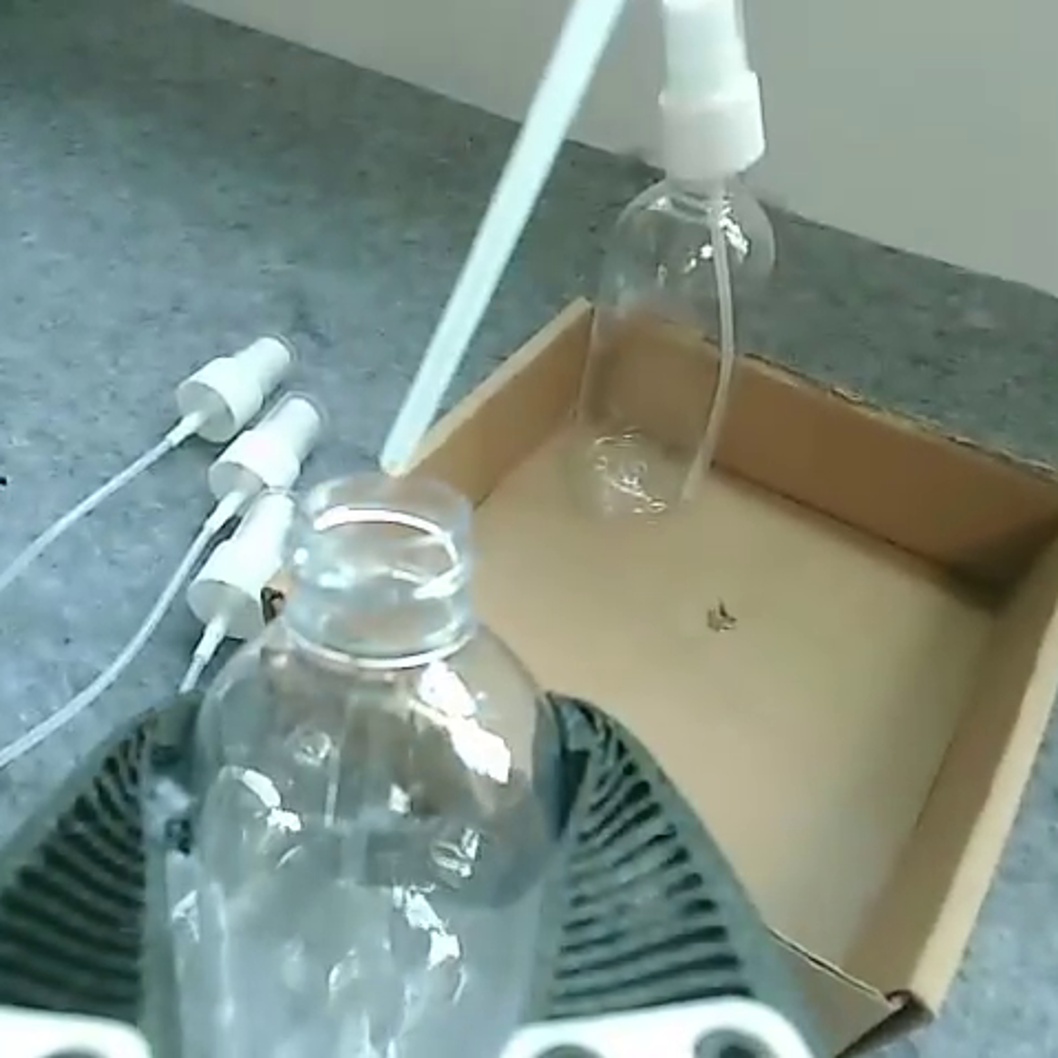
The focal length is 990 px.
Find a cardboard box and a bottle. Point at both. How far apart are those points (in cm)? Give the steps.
Cardboard box: pixel (849, 725), depth ≈ 24.8 cm
Bottle: pixel (376, 758), depth ≈ 9.6 cm
Offset across the image ≈ 11.6 cm
Depth offset = 24.8 - 9.6 = 15.2 cm
Straight-line distance = sqrt(offset across the image^2 + depth offset^2) = sqrt(11.6^2 + 15.2^2) = 19.1 cm
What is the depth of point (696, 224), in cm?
23.6
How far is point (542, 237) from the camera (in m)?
0.40
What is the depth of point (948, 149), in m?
0.37
